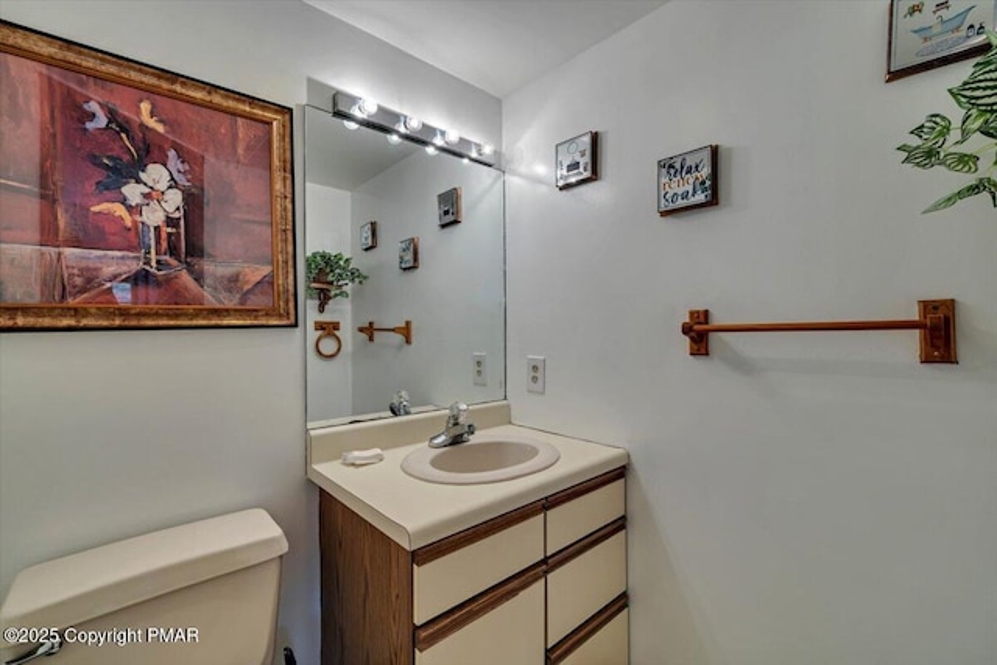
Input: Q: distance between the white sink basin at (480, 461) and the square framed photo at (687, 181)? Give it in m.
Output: 0.96 m.
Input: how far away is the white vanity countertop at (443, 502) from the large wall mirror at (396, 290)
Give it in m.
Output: 0.70 m.
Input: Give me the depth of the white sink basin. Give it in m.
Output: 1.53 m.
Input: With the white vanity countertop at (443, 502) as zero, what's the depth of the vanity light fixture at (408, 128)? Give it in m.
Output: 0.43 m.
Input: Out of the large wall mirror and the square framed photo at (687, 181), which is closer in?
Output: The square framed photo.
